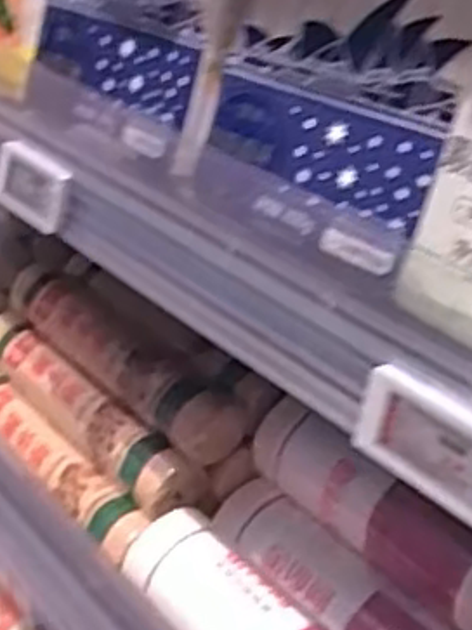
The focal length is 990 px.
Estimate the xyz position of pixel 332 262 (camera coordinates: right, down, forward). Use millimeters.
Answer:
(44, -24, 447)

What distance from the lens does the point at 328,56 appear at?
0.465 meters

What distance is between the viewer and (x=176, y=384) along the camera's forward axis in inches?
26.68

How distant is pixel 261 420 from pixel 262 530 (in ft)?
0.235

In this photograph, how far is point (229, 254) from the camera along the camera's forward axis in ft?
1.636

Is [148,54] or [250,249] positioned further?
[148,54]

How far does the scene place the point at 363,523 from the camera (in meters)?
0.627

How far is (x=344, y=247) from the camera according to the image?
0.439m

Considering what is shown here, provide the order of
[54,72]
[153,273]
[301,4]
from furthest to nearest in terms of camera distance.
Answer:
[54,72] → [153,273] → [301,4]

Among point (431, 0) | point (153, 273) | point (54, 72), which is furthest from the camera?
point (54, 72)

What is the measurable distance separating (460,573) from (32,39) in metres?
0.415

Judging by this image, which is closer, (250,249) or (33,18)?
(250,249)

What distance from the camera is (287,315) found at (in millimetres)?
469

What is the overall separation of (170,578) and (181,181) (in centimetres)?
25.8

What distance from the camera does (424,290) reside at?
404mm

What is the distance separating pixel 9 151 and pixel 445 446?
1.118 ft

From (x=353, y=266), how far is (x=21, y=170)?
0.789ft

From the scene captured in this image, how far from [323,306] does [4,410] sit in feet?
1.313

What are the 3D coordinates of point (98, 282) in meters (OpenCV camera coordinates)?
(-0.112, -0.027, 0.806)

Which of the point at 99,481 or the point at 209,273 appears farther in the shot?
the point at 99,481

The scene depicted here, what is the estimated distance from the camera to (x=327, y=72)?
0.466m

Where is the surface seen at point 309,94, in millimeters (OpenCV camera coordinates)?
(36, -107, 471)

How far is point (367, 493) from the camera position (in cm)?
62.3
